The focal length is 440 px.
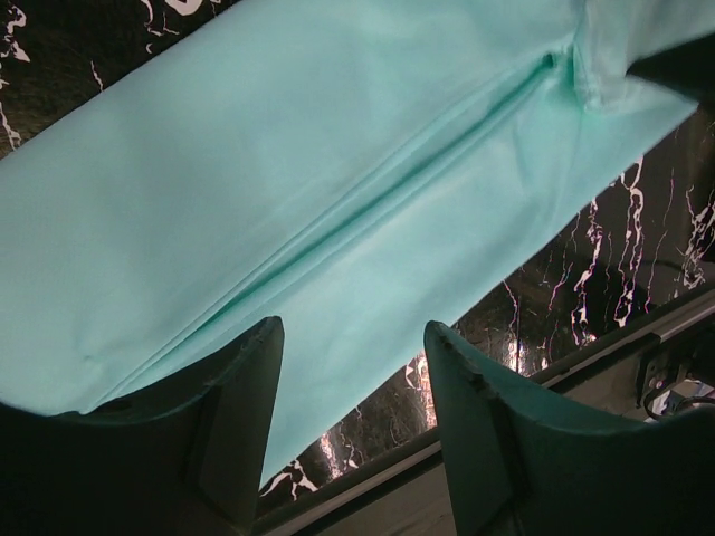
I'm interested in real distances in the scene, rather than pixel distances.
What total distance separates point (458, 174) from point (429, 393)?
165 millimetres

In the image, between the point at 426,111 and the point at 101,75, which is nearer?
the point at 101,75

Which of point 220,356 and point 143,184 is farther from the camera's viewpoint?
point 143,184

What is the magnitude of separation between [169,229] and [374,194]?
0.367ft

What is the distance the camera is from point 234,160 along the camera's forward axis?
0.693 feet

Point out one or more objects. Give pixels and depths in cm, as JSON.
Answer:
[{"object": "cloth", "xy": [336, 168], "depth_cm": 23.6}]

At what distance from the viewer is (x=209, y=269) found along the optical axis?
0.736 ft

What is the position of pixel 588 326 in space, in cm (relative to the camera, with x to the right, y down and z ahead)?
(21.2, 5.0, 39.9)

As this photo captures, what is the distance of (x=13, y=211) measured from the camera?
0.587 feet

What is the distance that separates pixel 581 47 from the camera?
0.27m

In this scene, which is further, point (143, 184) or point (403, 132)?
point (403, 132)

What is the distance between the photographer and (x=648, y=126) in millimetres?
332

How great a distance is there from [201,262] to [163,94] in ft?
0.26

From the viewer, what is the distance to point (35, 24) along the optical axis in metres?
0.16

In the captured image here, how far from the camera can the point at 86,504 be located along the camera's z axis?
51 mm

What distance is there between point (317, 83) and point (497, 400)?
7.30 inches

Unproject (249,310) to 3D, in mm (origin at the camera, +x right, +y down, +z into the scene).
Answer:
(-61, 22, 241)

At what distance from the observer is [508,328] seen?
1.143 ft
